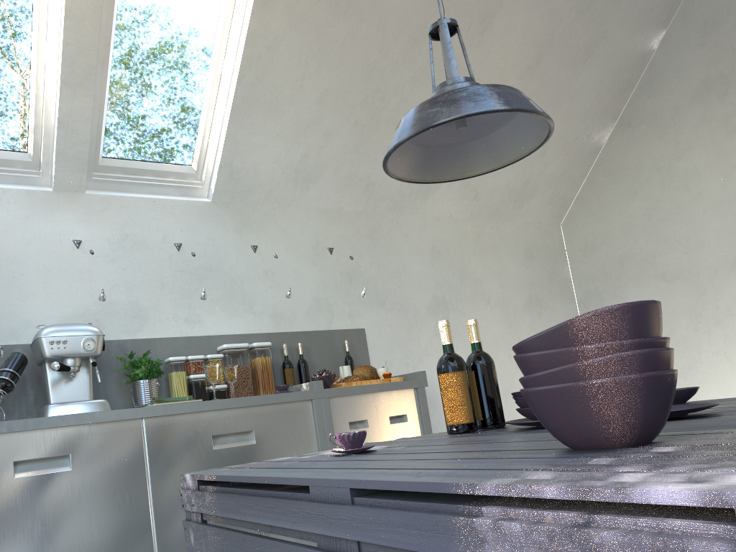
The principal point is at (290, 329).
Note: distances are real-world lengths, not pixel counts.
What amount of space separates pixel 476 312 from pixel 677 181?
1835 mm

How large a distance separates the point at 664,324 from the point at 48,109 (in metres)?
4.72

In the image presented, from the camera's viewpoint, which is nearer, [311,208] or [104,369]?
[104,369]

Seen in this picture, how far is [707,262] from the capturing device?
472 cm

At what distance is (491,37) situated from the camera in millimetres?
4249

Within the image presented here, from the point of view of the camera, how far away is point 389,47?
156 inches

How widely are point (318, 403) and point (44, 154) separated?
2076mm

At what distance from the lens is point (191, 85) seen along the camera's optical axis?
3755 millimetres

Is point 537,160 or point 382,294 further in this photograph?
point 537,160

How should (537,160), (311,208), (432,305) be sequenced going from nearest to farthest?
(311,208)
(432,305)
(537,160)

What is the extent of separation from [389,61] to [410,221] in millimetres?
1271

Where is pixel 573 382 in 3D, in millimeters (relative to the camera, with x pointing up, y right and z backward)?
(-77, 417, -929)

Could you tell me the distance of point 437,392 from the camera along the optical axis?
185 inches

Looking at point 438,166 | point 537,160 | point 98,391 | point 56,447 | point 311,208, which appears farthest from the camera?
point 537,160

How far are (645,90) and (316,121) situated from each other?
2934mm

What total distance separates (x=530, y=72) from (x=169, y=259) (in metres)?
2.97

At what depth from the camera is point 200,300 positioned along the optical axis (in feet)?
12.8

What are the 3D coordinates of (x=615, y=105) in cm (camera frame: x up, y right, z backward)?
(184, 269, -516)

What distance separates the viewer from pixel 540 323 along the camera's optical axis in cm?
540

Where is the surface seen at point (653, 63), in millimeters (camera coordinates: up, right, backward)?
(2114, 2910, -4996)

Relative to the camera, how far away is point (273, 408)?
3406mm

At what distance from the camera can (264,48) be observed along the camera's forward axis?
143 inches

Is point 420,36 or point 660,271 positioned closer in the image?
point 420,36
